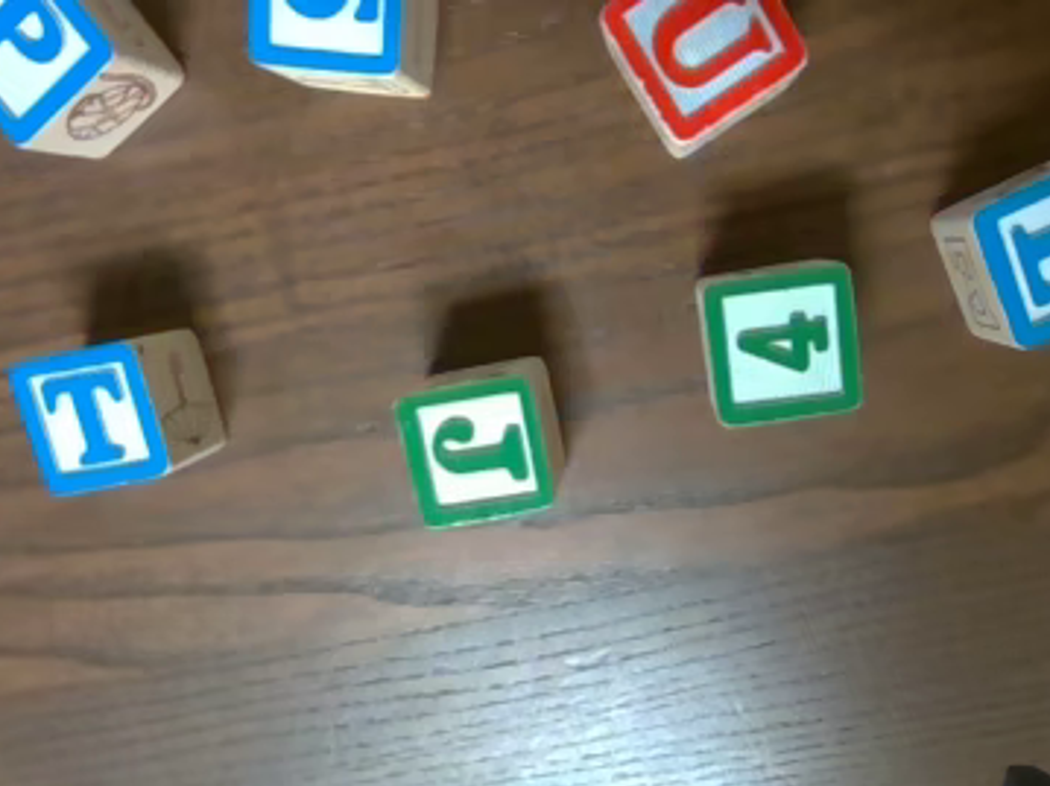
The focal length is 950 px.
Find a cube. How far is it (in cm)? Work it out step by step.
Pixel: (121, 410)
Endpoints: (104, 345), (135, 484)
Size in pixels = √((135 - 104)² + (484 - 345)²) = 142 px
Real size ≈ 3.1 cm
Distance = focal length · real size / size in pixels = 950 · 3.1 / 142 = 20.7 cm
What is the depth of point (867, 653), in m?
0.244
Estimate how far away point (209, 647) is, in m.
0.254
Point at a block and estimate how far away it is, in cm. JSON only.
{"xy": [1042, 243], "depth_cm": 18.4}
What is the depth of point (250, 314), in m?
0.228
